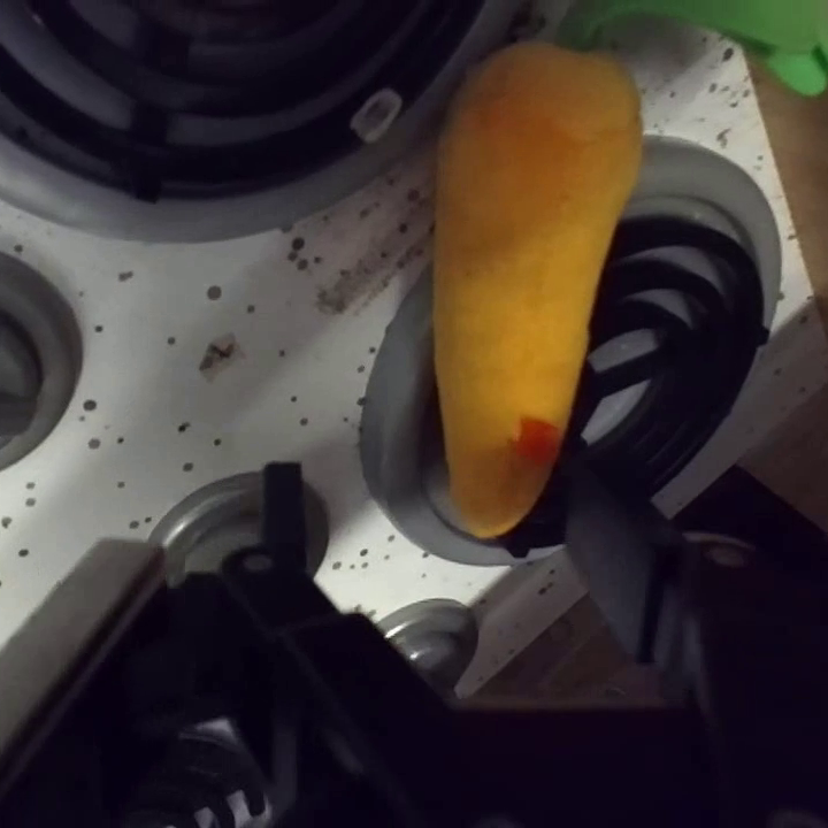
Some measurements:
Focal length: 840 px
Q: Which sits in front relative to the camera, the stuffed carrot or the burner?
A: The stuffed carrot is nearer the lens.
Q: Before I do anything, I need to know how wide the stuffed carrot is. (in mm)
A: Probably around 33mm.
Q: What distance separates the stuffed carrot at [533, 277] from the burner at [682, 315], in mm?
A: It's about 90mm.
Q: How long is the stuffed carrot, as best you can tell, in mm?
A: around 97mm
